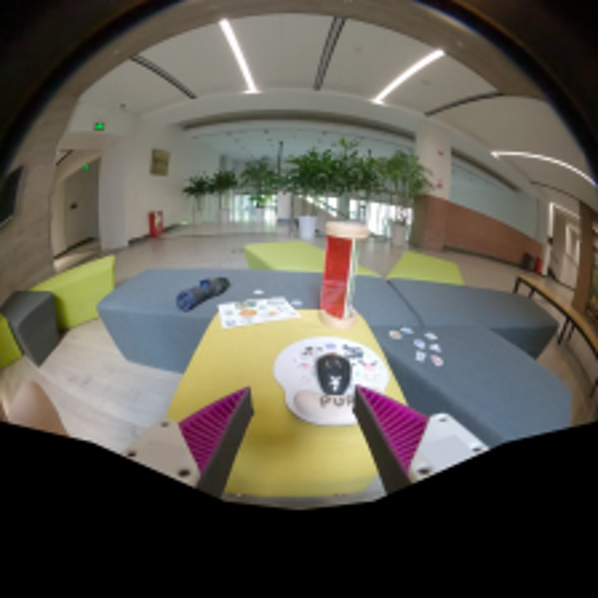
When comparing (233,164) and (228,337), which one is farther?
(233,164)

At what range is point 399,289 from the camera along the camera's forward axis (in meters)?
0.996

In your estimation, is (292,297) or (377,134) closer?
(292,297)

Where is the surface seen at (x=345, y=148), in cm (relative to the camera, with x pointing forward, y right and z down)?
(355.2, 84.2, -273.1)

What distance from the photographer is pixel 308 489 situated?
0.224 meters

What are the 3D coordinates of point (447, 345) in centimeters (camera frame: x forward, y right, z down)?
(58.8, 44.3, 14.2)

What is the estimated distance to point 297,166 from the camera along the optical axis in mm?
3541

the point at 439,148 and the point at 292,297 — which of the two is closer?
the point at 292,297

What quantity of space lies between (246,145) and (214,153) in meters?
1.152

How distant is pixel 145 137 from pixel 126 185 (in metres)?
1.231

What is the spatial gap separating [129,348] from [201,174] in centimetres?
675.2

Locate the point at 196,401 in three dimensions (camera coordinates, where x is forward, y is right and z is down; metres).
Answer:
(0.346, -0.178, 0.178)

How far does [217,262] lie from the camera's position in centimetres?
266.6

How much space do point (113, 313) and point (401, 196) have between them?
4.813 m

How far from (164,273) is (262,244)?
778mm

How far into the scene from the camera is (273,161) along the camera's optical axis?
21.184 feet

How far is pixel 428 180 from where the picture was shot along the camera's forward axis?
11.871ft

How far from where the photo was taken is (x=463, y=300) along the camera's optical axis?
92.9 cm

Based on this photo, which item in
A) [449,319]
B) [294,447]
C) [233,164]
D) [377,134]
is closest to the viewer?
[294,447]

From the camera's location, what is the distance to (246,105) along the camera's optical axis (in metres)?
3.643

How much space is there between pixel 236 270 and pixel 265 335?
637 mm

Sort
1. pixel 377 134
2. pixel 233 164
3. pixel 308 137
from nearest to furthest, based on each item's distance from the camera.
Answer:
1. pixel 377 134
2. pixel 308 137
3. pixel 233 164

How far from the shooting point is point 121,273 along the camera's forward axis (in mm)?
2305
